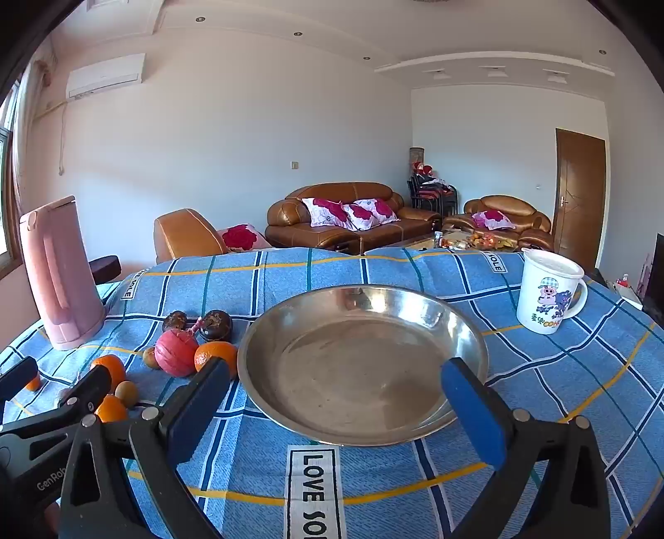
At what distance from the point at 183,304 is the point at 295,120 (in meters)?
2.916

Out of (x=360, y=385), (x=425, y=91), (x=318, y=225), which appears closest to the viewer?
(x=360, y=385)

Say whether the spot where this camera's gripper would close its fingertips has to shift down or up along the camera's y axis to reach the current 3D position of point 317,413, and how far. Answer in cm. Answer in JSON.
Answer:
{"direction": "down", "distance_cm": 7.0}

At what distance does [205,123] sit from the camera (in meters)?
1.867

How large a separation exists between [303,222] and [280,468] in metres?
2.457

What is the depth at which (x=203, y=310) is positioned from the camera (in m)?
0.332

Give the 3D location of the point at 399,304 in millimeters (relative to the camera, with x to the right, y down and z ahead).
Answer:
(82, 25, 317)

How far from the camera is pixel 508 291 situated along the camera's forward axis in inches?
13.49

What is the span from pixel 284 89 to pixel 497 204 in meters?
3.223

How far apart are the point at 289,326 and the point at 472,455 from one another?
9.12 inches

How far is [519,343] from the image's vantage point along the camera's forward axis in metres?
0.252

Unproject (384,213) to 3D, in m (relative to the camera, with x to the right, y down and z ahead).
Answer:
(0.583, -0.852, 2.907)

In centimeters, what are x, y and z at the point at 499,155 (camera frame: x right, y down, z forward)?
(254.6, -202.3, 297.0)

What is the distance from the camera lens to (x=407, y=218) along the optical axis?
3195mm

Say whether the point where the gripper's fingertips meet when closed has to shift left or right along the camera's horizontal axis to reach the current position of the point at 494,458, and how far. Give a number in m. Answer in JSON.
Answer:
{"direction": "right", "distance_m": 0.047}

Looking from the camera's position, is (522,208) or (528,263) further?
(522,208)

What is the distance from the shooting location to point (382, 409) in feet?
0.640

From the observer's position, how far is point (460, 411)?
8.3cm

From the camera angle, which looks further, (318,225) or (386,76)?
(386,76)

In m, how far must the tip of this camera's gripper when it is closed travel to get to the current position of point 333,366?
0.128

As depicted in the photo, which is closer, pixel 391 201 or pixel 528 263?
pixel 528 263

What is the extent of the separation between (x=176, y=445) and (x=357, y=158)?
3.715 meters

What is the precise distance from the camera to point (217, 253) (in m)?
1.142

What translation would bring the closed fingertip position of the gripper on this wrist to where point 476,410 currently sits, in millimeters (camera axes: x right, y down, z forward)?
(49, 8, -57)

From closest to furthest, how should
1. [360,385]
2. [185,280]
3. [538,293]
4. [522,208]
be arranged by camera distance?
[360,385] → [538,293] → [185,280] → [522,208]

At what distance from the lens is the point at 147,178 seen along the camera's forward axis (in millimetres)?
1683

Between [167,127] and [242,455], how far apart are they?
262.3 cm
